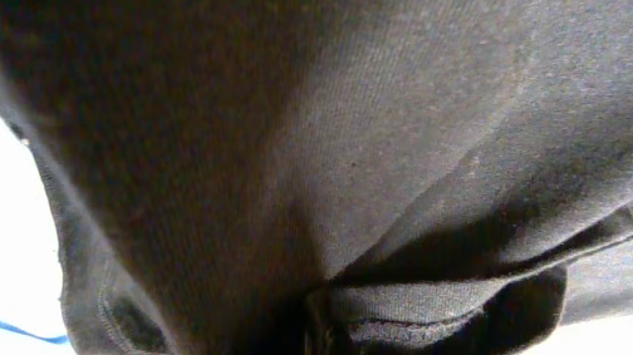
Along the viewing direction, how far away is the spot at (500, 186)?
Around 13.9 centimeters.
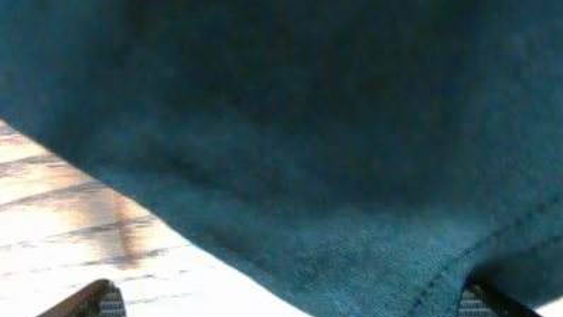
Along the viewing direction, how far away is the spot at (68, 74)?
Around 8.5 centimeters.
